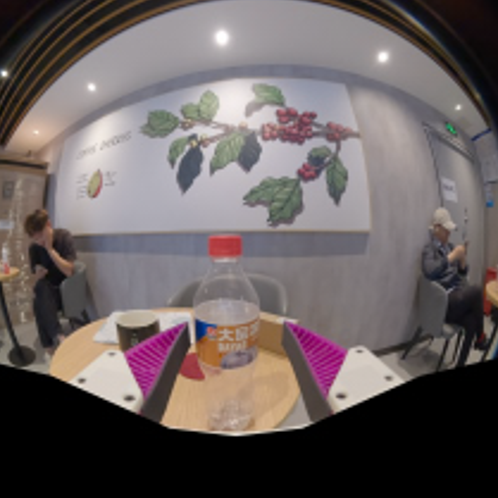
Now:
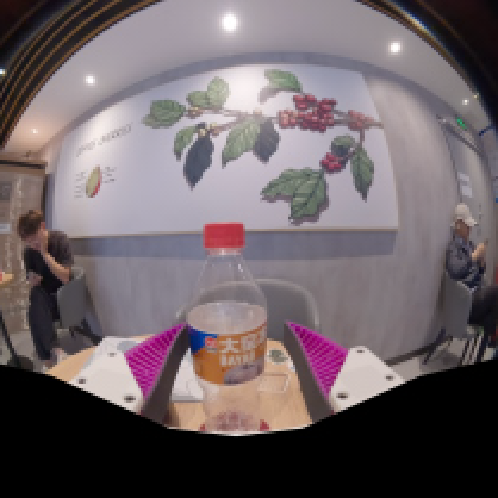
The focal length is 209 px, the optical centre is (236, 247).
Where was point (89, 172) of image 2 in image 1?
[90, 175]
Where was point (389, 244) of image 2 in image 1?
[361, 245]
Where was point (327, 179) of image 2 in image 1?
[303, 187]
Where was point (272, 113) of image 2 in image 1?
[256, 126]
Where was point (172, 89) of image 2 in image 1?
[168, 100]
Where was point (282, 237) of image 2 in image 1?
[261, 237]
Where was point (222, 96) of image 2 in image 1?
[213, 109]
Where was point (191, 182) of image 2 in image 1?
[183, 188]
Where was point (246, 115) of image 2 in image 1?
[233, 128]
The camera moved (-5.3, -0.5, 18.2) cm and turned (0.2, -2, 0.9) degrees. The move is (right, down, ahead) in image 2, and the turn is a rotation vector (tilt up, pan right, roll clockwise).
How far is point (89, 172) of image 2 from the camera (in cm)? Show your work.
Match in image 1: (90, 175)
Lens distortion: too large to triangulate
Depth by eye ≈ 138.4 cm
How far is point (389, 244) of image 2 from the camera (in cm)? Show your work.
Match in image 1: (361, 245)
Lens distortion: too large to triangulate
Depth by eye ≈ 104.9 cm
